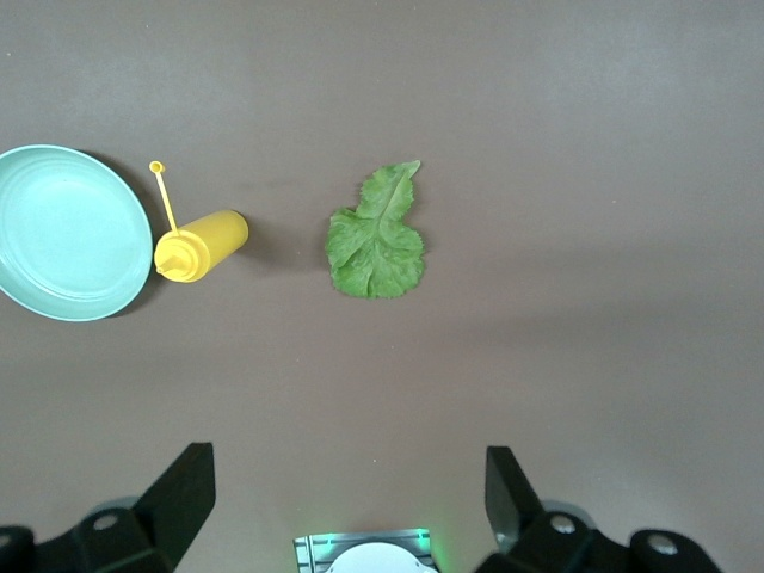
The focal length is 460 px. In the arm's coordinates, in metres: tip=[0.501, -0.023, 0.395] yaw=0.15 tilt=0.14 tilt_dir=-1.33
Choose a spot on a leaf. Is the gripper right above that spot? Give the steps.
Leaf: at (375, 253)
Spot straight below the gripper: (367, 255)
Offset right in the image ≈ 0.008 m
Offset up in the image ≈ 0.002 m
Image right, in the arm's axes = (cos(yaw), sin(yaw)) = (cos(0.15), sin(0.15)) = (0.989, 0.149)
Image up, in the arm's axes = (-sin(yaw), cos(yaw)) = (-0.149, 0.989)
Move = offset right × image right + offset up × image up = 0.008 × (0.989, 0.149) + 0.002 × (-0.149, 0.989) = (0.008, 0.003) m
Goal = tip + move = (0.501, -0.023) + (0.008, 0.003) = (0.509, -0.020) m
Length of the move = √(0.008² + 0.003²) = 0.009 m
Lined up (within 0.02 m)? 0.009 < 0.02, so yes
